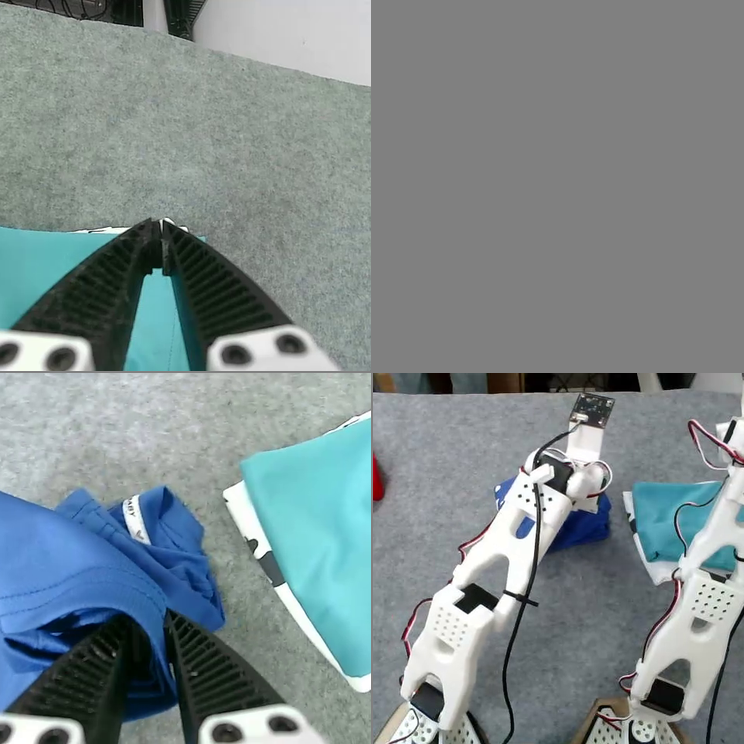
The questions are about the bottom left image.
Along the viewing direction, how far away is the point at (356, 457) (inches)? 8.6in
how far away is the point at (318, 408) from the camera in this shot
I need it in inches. 10.0in
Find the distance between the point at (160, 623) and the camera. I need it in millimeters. 125mm
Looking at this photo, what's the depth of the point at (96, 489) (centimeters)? 22.4cm
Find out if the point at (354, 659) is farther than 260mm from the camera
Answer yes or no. no
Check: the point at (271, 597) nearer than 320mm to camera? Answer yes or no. yes
